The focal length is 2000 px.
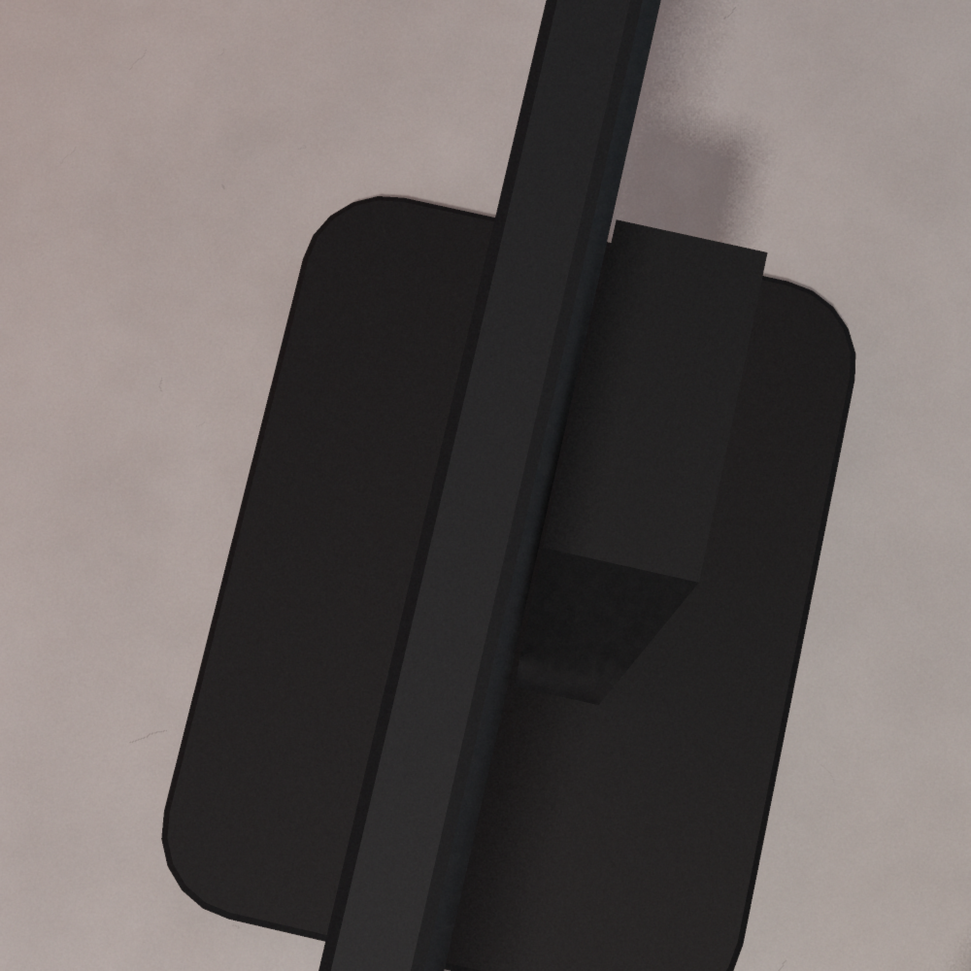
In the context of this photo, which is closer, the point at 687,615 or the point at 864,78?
the point at 687,615

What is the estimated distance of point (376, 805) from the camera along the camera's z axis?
15.7 centimetres

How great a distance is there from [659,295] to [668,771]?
0.915 ft

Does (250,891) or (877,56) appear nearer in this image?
(250,891)

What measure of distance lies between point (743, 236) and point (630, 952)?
0.714 feet

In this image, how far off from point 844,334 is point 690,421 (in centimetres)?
29.3

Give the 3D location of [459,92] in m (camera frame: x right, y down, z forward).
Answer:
(-0.008, -0.122, 0.622)

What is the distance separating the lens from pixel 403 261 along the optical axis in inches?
23.70

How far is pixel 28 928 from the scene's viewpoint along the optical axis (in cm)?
57.6

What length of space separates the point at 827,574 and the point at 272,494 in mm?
167

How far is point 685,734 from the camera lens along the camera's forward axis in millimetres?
577

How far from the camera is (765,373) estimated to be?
1.956 feet

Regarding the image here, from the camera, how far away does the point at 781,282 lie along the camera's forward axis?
1.976 feet

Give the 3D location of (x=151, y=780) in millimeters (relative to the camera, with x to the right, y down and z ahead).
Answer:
(-97, 86, 584)

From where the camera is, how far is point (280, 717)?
22.73 inches

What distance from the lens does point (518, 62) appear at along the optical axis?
0.62 metres

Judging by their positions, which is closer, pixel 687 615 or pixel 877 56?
pixel 687 615

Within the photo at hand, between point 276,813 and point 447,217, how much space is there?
0.605 feet

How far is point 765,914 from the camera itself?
578 mm

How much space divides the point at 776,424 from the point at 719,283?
10.89 inches

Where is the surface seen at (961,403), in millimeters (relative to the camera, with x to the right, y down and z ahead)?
(144, -25, 605)
